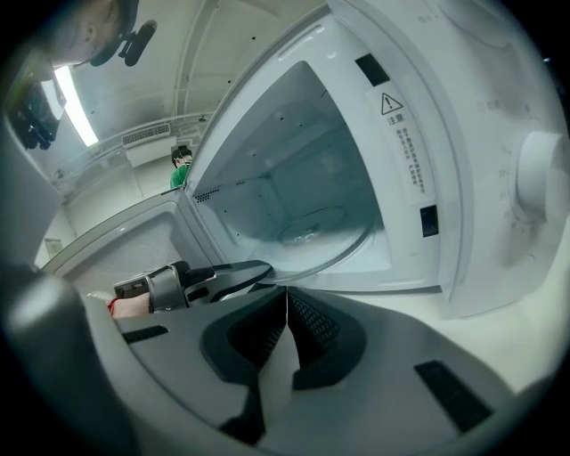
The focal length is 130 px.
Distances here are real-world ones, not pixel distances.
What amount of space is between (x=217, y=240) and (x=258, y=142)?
202mm

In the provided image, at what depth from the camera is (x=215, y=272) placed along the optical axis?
0.474 feet

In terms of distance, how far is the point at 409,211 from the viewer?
0.07m

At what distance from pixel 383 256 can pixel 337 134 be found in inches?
10.31

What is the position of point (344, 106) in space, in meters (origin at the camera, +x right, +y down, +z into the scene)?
(0.034, -0.071, 0.063)

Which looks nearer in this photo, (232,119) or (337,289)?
(232,119)

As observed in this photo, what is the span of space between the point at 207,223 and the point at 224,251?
6.6 centimetres

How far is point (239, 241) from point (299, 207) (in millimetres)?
202

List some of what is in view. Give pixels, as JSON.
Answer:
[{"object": "clear glass turntable plate", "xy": [312, 234]}]

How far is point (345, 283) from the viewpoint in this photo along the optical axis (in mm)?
124

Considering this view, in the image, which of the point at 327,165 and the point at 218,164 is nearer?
the point at 218,164

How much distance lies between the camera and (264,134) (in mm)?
186

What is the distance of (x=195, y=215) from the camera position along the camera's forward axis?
23.3 cm

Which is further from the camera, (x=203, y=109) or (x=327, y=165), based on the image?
(x=203, y=109)

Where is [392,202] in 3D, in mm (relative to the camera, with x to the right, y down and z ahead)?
(67, -13, 73)

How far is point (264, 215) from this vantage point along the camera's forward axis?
1.265 ft

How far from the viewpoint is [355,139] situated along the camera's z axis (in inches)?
2.74

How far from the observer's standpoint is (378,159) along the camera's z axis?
0.222 ft
